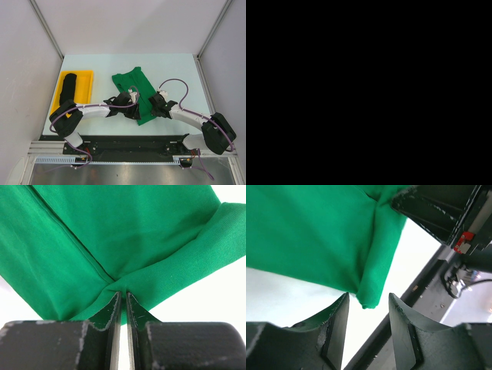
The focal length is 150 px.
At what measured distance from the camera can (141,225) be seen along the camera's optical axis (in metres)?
0.14

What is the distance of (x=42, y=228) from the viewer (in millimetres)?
155

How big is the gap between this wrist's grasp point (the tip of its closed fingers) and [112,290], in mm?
19

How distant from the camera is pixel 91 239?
152mm

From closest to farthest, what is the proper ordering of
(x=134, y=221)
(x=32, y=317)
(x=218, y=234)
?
(x=218, y=234)
(x=134, y=221)
(x=32, y=317)

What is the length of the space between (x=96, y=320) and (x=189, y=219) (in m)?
0.12

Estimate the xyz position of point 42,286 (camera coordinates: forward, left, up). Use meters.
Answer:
(0.180, 0.099, -0.009)

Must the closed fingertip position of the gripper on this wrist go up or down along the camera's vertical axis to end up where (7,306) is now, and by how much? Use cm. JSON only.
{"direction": "down", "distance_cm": 2.3}

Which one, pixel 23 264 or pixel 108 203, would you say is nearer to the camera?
pixel 108 203

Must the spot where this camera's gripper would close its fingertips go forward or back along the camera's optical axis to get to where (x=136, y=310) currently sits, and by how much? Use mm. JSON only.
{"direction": "back", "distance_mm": 52}

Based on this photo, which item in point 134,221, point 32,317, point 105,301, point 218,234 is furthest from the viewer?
point 32,317

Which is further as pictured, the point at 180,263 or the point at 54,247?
the point at 54,247

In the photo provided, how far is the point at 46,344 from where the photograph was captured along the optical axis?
1.23 inches

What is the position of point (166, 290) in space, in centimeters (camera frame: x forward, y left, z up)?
(14.5, -4.0, -1.2)

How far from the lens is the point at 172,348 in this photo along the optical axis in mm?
31

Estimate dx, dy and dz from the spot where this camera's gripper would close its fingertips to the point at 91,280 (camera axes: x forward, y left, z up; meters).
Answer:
(0.018, 0.036, 0.015)

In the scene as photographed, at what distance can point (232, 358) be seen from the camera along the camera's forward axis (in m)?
0.03

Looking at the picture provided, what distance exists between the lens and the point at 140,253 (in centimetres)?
15.2

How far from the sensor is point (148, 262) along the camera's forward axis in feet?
0.50

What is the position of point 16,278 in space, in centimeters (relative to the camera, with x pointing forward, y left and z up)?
(18.2, 13.3, 0.0)

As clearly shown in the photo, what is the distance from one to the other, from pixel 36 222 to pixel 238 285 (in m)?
0.22

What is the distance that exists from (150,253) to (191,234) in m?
0.04

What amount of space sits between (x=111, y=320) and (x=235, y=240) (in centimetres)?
11.5

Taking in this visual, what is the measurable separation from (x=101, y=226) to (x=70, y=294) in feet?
0.29

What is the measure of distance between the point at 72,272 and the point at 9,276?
0.277 feet

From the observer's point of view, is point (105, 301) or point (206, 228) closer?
point (206, 228)

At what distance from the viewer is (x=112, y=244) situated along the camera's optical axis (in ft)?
0.50
